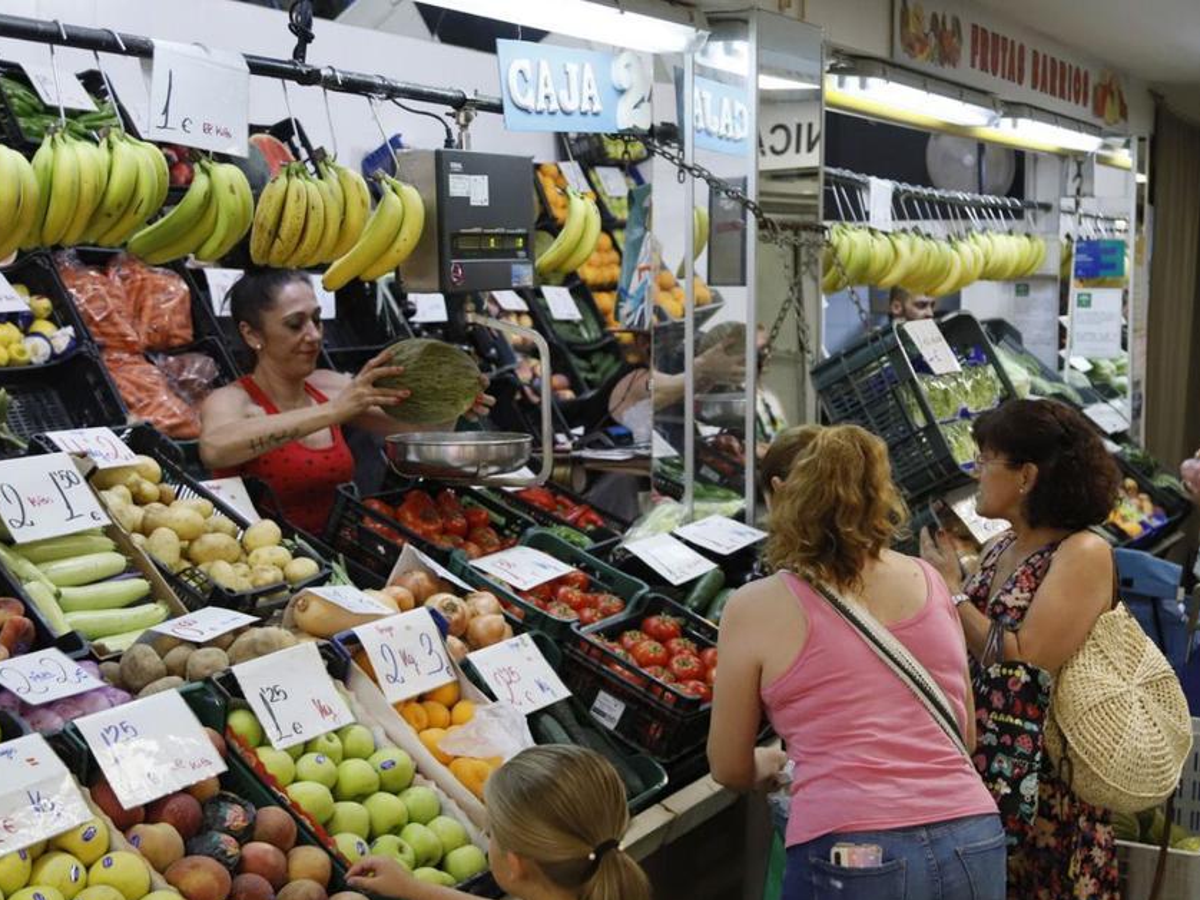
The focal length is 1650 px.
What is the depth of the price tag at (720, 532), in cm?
437.1
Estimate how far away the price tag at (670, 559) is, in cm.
407.0
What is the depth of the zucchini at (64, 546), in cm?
323.2
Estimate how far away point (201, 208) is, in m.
3.701
